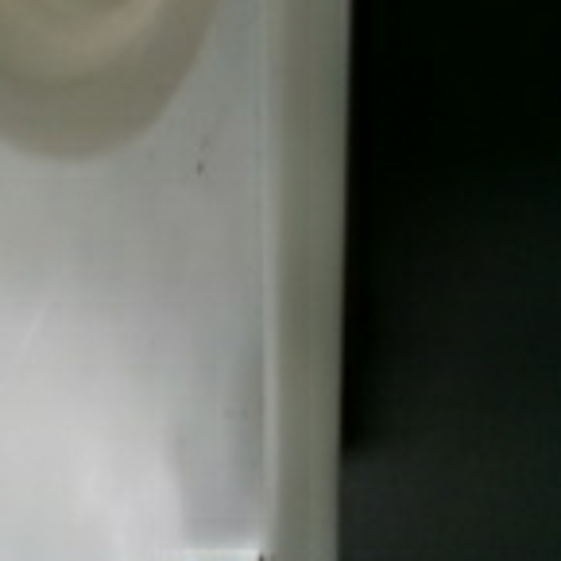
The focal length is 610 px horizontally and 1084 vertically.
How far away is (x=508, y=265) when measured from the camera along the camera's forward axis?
0.117 meters

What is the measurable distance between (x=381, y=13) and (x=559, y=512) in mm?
70

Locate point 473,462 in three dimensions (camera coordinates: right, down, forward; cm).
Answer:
(3.9, 2.1, 12.5)

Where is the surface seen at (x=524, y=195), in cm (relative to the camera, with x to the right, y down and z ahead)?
(4.4, -0.9, 11.4)

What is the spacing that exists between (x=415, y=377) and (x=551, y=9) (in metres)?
0.044

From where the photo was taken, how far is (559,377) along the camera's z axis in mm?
122

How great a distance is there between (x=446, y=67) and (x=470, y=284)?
24 millimetres

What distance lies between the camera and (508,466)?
126mm

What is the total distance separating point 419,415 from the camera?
0.402 feet

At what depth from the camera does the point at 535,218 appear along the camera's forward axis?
0.115 m

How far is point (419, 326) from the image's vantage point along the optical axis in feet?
0.389

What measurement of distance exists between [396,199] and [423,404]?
0.081 feet

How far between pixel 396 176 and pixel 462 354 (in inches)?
0.97

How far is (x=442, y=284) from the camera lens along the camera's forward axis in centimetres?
11.7

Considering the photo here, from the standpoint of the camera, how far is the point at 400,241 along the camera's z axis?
0.377ft

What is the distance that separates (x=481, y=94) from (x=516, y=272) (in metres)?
0.021

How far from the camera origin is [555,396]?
0.123 metres

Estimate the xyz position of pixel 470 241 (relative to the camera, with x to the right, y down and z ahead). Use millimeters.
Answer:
(35, -4, 115)
